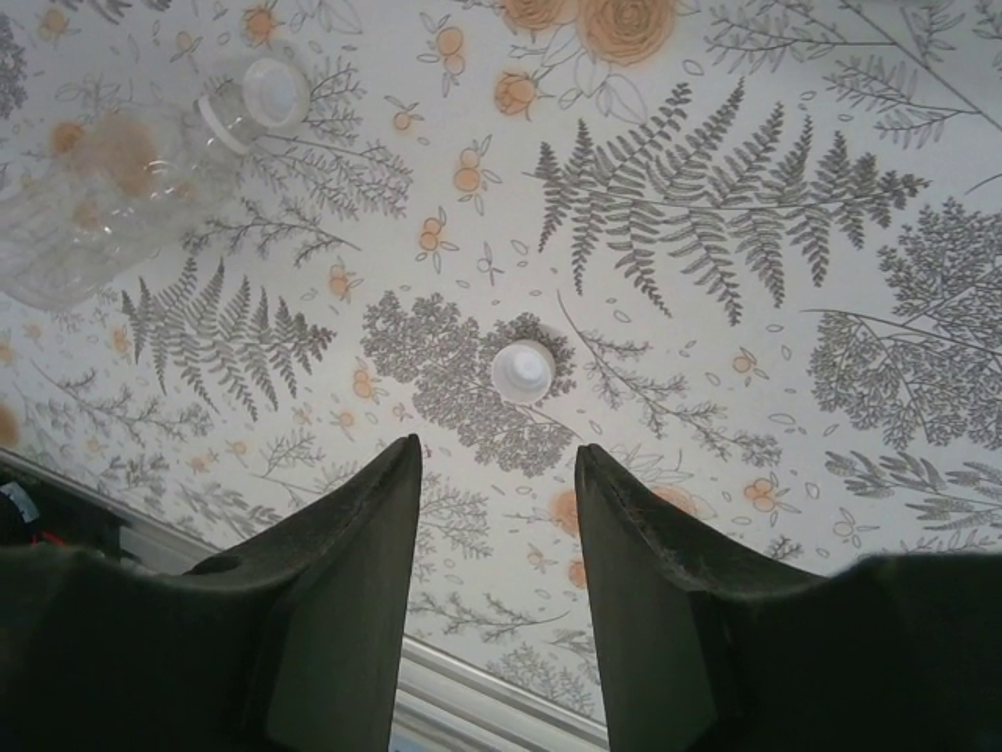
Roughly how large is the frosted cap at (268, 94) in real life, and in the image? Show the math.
Real span ≈ 3.3 cm
Edge pixels: (243, 94), (309, 94)
Span in the image = 309 - 243 = 66 px
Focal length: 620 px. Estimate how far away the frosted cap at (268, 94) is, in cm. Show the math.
Depth = focal length * real span / span in the image = 620 * 3.3 / 66 = 31.0 cm
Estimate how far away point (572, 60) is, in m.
0.266
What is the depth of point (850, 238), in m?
0.253
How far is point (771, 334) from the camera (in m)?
0.275
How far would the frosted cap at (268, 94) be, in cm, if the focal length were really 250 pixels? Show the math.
Depth = focal length * real span / span in the image = 250 * 3.3 / 66 = 12.5 cm
